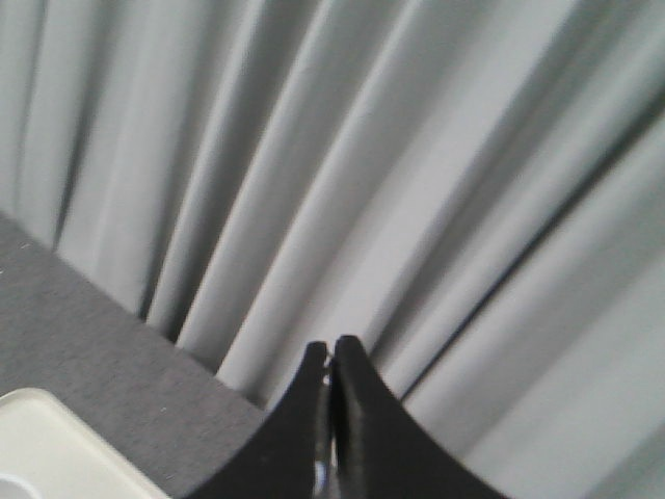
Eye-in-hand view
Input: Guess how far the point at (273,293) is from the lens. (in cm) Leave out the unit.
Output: 70
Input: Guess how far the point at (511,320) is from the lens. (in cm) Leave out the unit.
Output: 58
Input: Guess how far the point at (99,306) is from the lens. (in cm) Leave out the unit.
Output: 80
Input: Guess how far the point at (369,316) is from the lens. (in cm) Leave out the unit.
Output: 64
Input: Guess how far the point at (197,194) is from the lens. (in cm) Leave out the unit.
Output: 71
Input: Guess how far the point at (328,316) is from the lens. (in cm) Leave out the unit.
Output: 69
